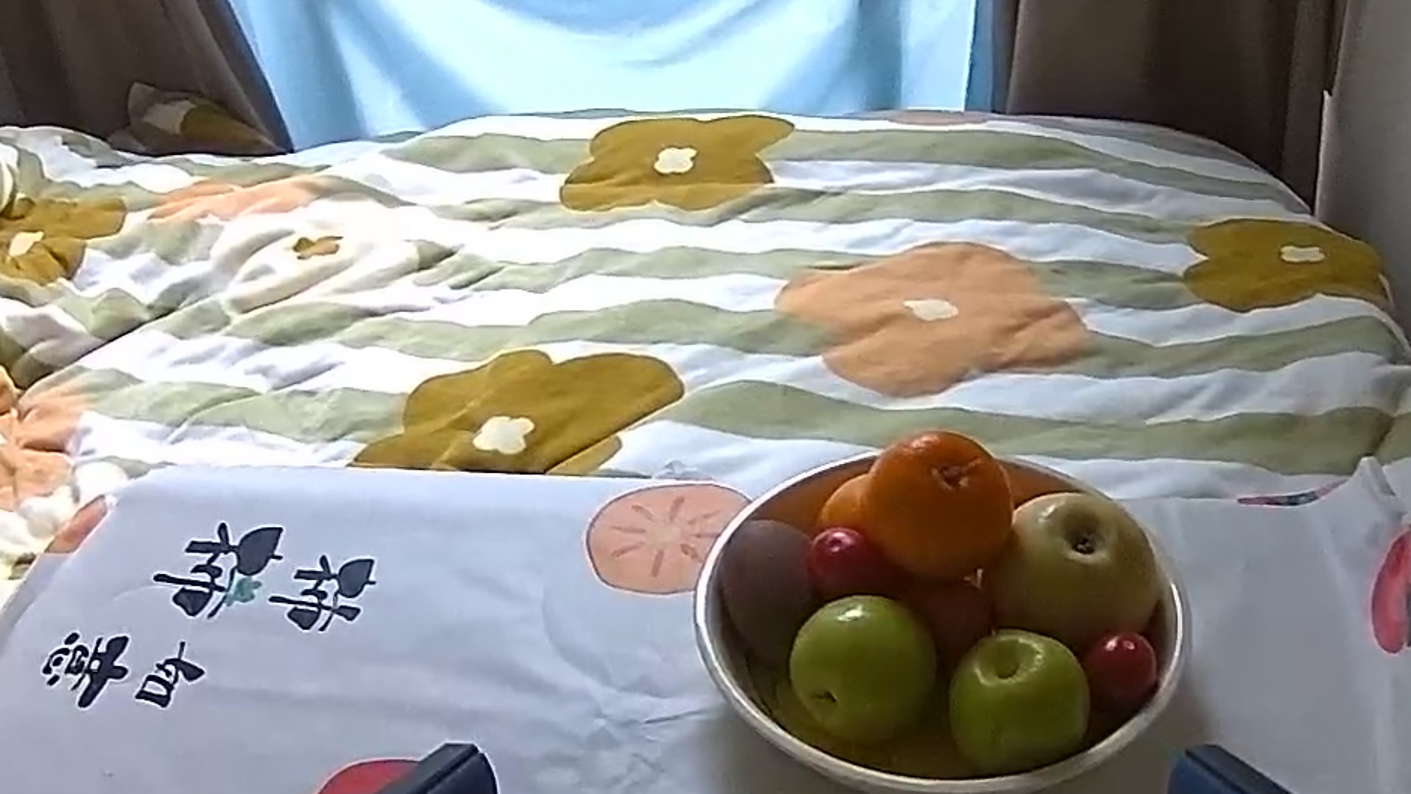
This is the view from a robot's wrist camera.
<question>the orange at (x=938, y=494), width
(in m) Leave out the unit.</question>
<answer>0.057</answer>
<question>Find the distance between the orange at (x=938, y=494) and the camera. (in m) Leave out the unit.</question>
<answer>0.422</answer>
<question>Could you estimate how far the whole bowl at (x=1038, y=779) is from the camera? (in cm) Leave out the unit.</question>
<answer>38.0</answer>
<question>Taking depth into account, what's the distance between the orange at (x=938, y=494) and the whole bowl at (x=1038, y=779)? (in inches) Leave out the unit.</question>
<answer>4.4</answer>
